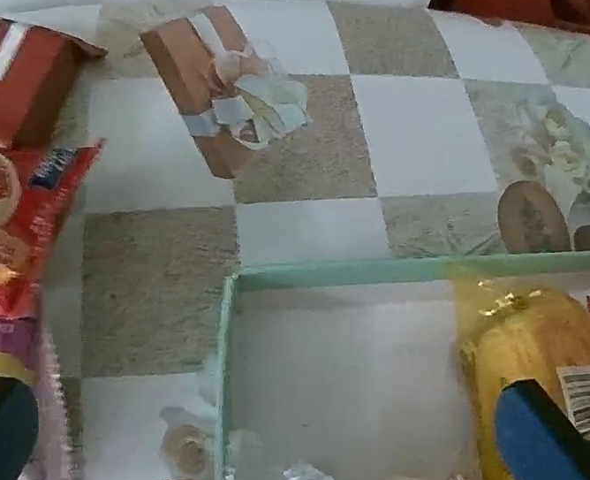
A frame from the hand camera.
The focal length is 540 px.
Is point (x=328, y=331) more distant from the camera than 20 inches? Answer in JSON.
Answer:
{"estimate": false}
Say the depth of point (x=45, y=368). (in inches) Answer in JSON.
Answer:
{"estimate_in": 6.0}
Looking at this photo, what's the depth of point (x=509, y=179)? (in inches) Answer in JSON.
Answer:
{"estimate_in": 9.7}
Estimate the camera's range to point (x=75, y=359). (in inches) Answer in JSON.
Answer:
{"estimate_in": 7.0}
what depth is point (x=2, y=116) at
(in inches) Answer in JSON.
Answer:
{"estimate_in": 7.4}
Please report the distance between the lens and point (x=366, y=396). (in inches) Answer in JSON.
Answer:
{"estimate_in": 7.4}
Estimate the camera's range to point (x=155, y=139). (in inches) Answer in JSON.
Answer:
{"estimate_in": 8.8}
